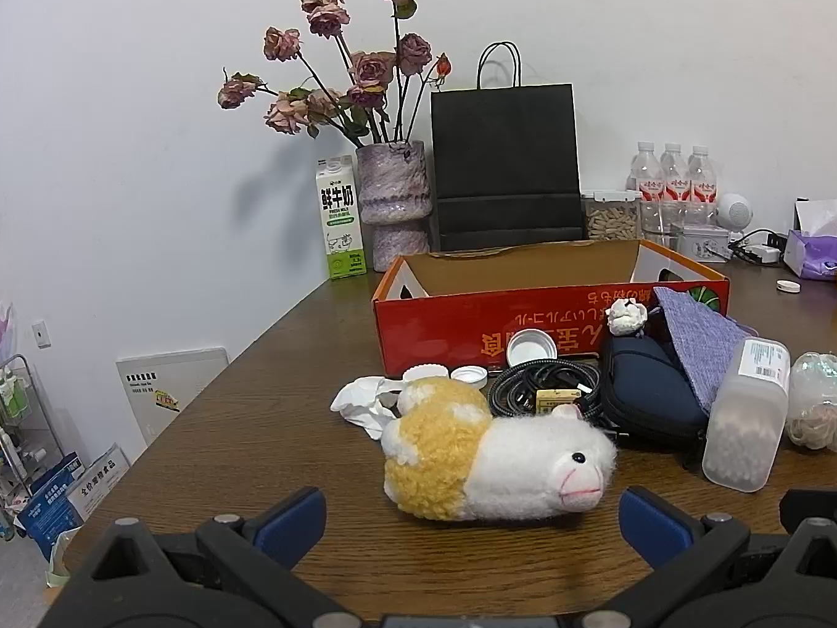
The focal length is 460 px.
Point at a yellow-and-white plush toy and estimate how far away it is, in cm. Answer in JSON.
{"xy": [454, 460], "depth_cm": 21.6}
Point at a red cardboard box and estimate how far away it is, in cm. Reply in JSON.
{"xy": [451, 309], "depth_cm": 38.2}
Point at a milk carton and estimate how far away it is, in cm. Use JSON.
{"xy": [334, 173], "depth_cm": 77.6}
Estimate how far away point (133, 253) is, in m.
0.930
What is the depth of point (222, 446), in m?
0.329
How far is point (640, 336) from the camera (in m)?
0.359
